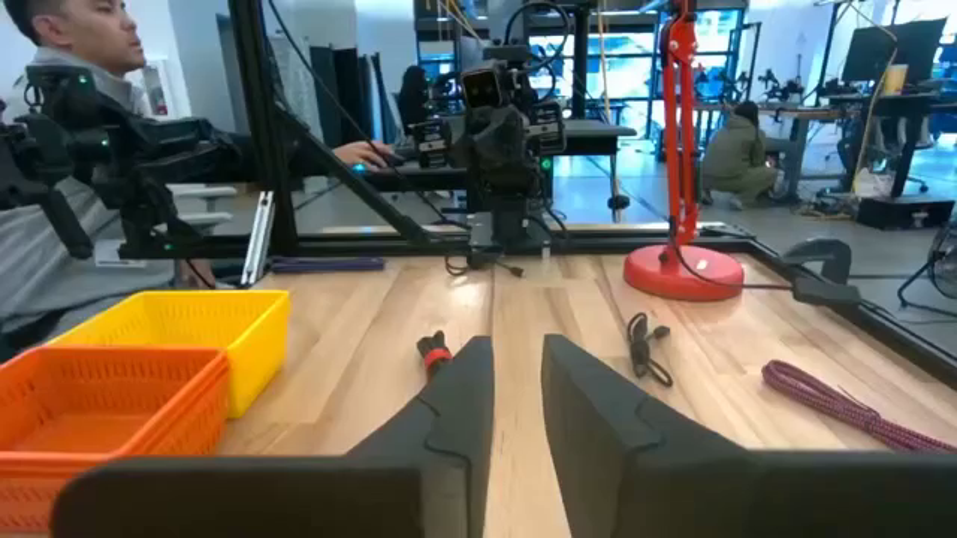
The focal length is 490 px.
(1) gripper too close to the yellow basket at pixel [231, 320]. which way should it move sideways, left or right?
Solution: right
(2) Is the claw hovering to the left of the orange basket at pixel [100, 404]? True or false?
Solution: false
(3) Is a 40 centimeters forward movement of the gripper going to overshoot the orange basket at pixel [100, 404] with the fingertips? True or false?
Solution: true
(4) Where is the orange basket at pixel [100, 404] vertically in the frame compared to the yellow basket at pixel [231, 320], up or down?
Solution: down
